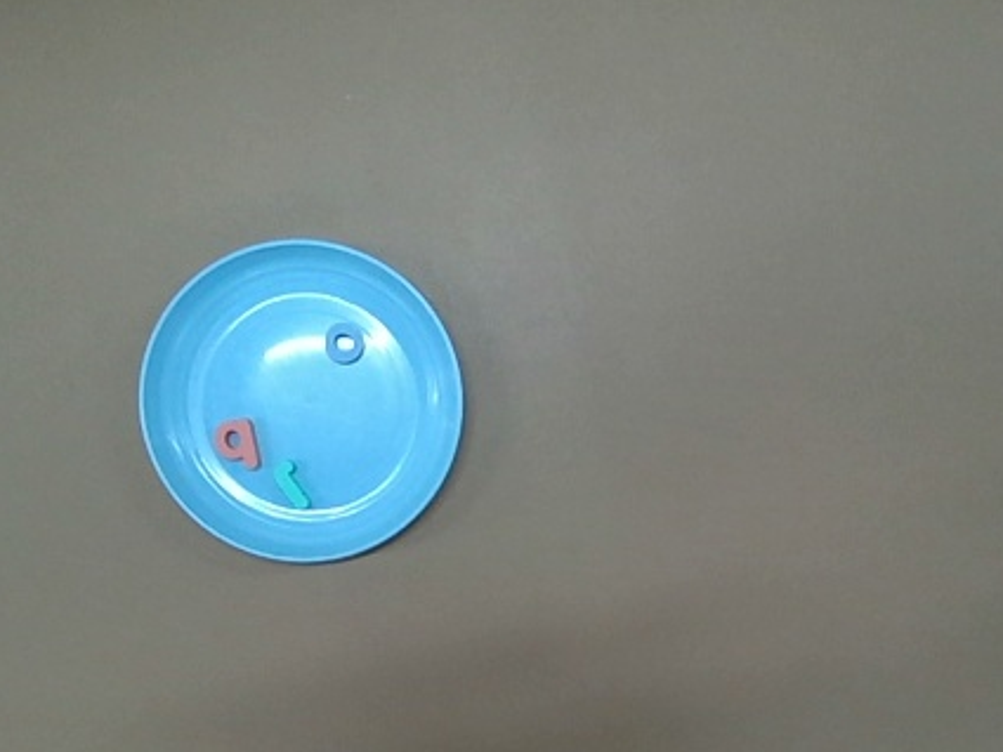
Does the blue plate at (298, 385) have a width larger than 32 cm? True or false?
false
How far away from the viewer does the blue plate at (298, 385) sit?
0.579 m
